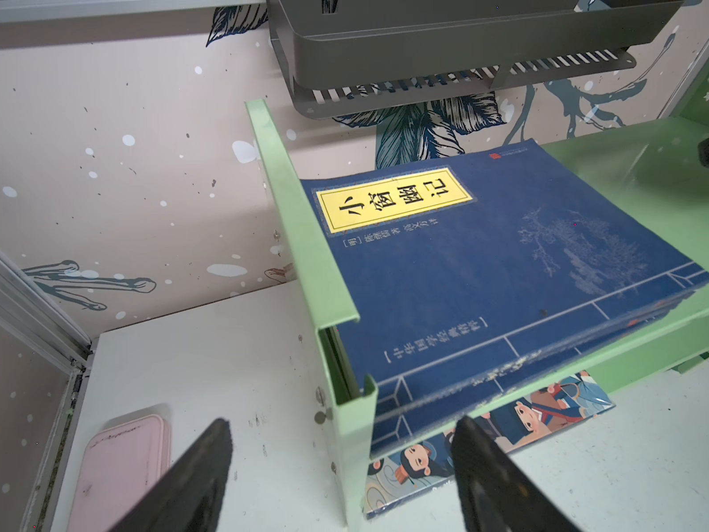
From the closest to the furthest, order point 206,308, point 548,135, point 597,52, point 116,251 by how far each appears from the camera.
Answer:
point 597,52 → point 116,251 → point 206,308 → point 548,135

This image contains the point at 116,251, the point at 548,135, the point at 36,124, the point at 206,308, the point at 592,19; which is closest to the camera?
the point at 592,19

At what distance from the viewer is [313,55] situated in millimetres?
218

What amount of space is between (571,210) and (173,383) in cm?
50.8

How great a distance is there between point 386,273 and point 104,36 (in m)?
0.37

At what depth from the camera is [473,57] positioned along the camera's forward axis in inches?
10.47

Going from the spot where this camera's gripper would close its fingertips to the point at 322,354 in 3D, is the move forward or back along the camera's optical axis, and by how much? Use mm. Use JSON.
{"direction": "back", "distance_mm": 19}

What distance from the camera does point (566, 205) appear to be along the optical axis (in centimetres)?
18.7

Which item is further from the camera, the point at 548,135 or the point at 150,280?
the point at 548,135

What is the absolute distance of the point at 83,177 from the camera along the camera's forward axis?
13.87 inches

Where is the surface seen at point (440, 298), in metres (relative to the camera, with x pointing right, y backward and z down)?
(0.040, -0.141, 0.014)

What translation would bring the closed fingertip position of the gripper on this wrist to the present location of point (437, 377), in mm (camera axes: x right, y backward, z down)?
(38, -24, -8)

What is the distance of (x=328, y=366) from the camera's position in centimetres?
8.0

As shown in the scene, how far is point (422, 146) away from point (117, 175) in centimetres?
45.2

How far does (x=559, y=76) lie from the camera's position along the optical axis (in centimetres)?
32.1

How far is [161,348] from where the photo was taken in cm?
47.0

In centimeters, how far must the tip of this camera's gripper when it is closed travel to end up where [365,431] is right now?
1.2

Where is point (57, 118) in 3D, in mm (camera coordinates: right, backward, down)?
(-326, -309, -151)

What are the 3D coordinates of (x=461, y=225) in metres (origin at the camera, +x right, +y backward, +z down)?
(0.060, -0.172, -0.021)

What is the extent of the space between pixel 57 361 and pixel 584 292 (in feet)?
2.23

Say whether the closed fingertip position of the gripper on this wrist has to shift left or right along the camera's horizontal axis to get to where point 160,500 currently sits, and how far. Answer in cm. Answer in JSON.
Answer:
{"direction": "left", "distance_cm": 3.5}

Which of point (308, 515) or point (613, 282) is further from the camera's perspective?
point (308, 515)

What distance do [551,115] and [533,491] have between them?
672 mm

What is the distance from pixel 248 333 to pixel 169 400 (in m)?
0.14

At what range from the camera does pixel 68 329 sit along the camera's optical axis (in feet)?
1.52

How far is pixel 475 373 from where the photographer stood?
0.398 ft
